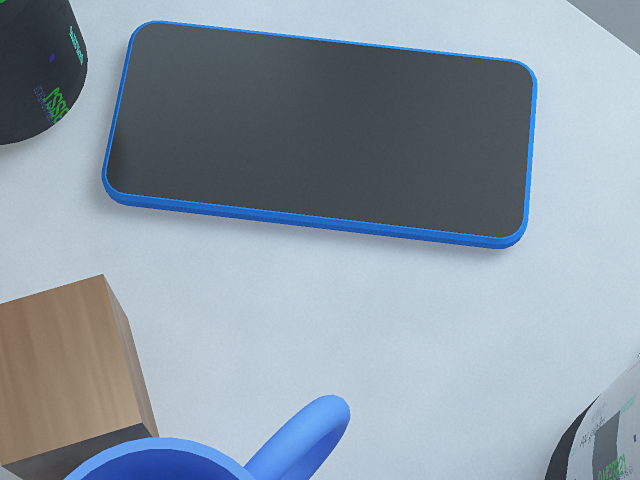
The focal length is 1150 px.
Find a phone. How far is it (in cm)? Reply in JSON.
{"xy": [324, 134], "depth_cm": 41.4}
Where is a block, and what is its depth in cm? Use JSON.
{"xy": [68, 380], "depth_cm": 34.2}
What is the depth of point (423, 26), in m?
0.439
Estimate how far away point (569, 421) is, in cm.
38.6
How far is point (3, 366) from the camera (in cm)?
34.4
